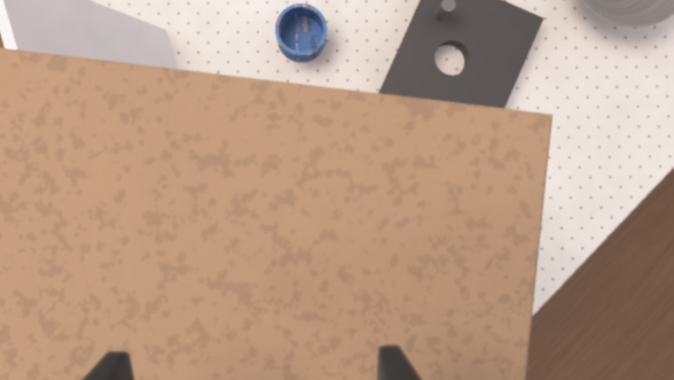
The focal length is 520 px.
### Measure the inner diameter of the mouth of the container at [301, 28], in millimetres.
31 mm.

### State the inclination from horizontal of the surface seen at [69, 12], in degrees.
75°.

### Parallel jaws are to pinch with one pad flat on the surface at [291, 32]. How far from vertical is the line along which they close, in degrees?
0°.

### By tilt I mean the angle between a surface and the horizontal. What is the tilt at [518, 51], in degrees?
0°.

